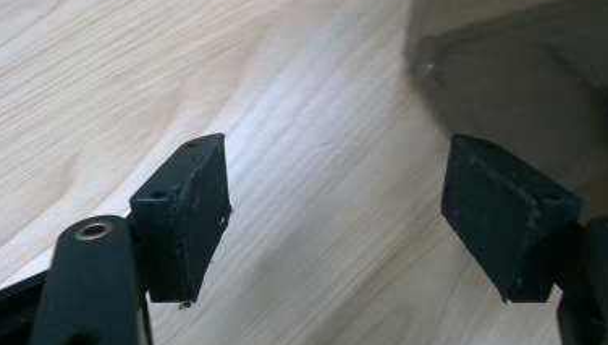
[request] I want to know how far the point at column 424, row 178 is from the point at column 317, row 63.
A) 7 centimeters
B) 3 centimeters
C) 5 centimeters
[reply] A
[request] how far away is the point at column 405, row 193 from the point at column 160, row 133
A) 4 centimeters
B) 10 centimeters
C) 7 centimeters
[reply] B
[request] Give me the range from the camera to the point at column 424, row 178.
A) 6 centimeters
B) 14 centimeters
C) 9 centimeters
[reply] B
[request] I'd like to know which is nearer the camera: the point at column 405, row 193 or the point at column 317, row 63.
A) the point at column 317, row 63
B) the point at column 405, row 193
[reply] B
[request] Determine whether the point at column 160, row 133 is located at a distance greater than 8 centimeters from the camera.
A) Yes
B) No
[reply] A
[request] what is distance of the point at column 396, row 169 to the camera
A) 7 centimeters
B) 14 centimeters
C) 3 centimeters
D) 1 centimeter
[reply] B
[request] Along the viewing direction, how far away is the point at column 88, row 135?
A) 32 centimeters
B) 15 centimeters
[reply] B
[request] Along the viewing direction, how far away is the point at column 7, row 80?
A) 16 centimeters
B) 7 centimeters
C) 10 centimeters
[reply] A
